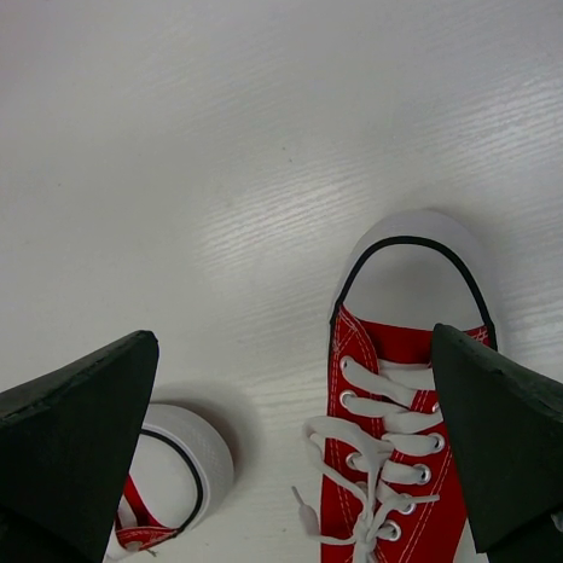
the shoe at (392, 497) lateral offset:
0.043 m to the right
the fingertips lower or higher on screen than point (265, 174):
lower
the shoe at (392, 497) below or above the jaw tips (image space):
below
